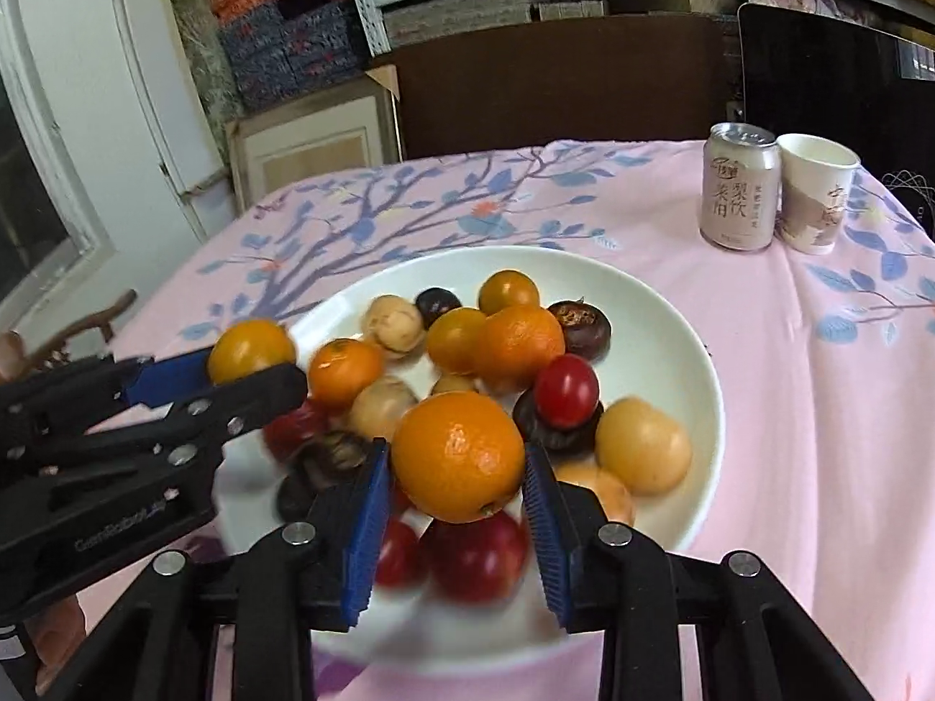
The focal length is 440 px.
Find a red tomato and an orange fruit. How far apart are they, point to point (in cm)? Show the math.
Red tomato: pixel (565, 392), depth ≈ 17.7 cm
Orange fruit: pixel (457, 450), depth ≈ 11.2 cm
Offset in the image plane ≈ 4.5 cm
Depth offset = 17.7 − 11.2 = 6.5 cm
Distance = √(offset in the image plane² + depth offset²) = √(4.5² + 6.5²) = 7.9 cm
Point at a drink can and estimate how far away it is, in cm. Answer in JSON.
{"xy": [741, 154], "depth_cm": 24.9}
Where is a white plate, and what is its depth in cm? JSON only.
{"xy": [657, 359], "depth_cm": 21.7}
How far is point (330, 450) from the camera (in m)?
0.18
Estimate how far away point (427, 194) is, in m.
0.47
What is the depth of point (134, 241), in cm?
106.8
